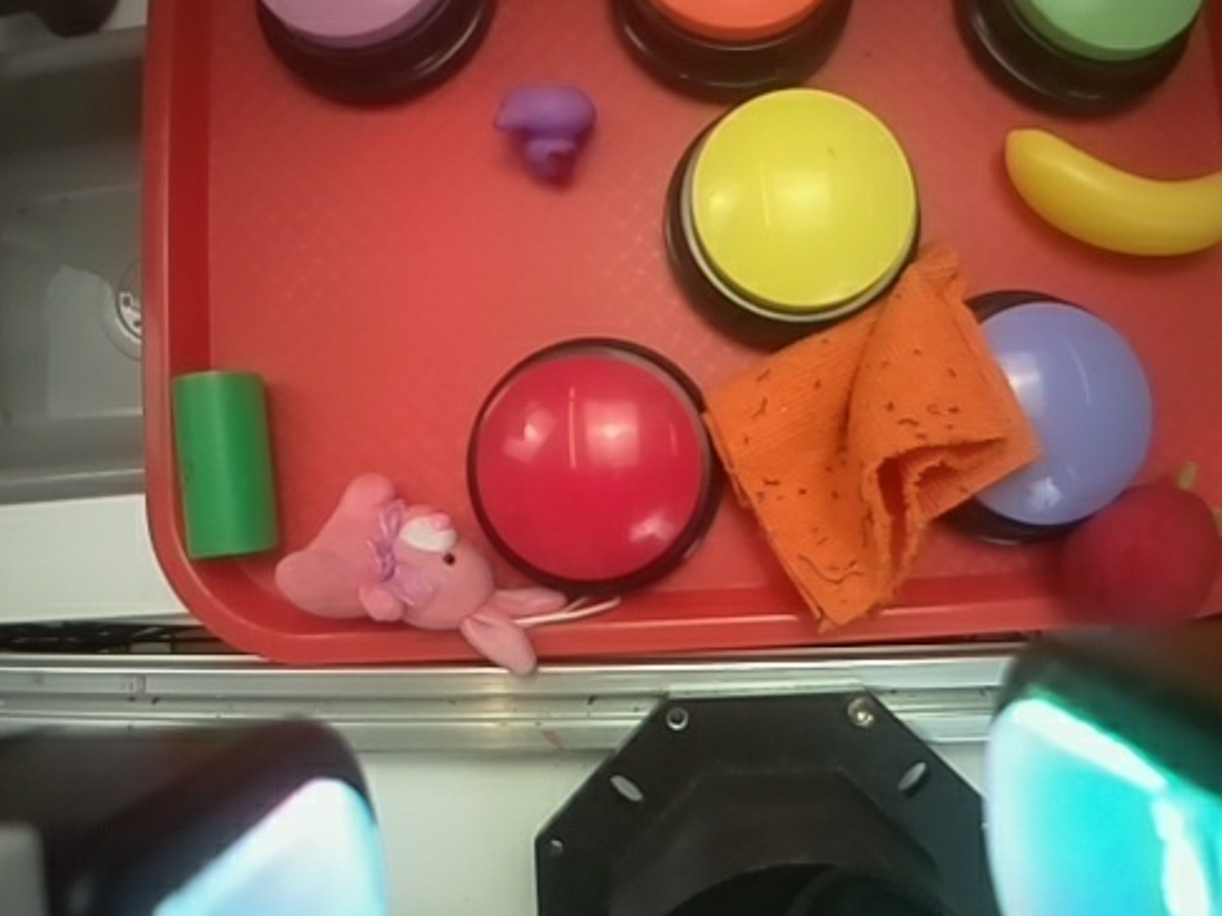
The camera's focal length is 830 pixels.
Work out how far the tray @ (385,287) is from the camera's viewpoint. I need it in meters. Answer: 0.293
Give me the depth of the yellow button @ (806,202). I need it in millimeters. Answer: 261
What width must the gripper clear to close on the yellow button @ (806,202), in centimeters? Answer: 8.1
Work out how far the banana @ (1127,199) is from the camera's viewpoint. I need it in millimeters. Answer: 276
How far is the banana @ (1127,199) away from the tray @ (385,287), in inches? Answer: 10.3
